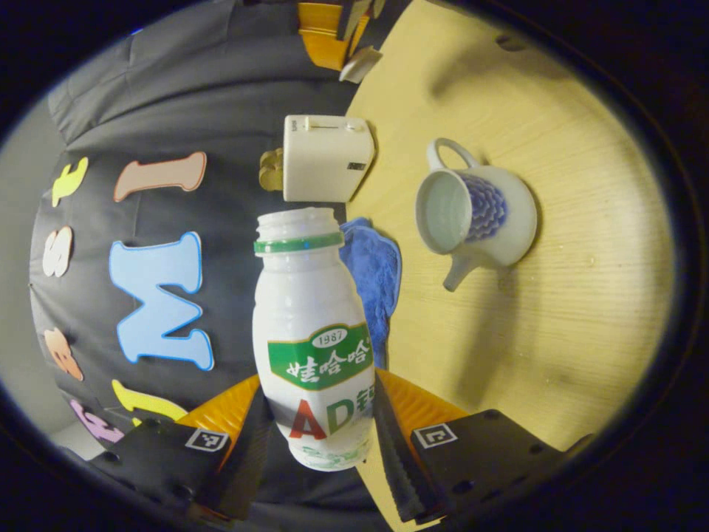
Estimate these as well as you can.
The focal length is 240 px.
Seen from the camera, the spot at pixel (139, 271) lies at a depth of 43.1 cm.
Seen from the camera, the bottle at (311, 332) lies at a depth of 8.1 cm.
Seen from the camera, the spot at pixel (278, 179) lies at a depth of 47.4 cm.
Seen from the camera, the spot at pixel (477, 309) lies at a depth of 21.3 cm.
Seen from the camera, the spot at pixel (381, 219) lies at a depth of 43.9 cm.
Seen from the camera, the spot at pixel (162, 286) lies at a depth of 44.9 cm.
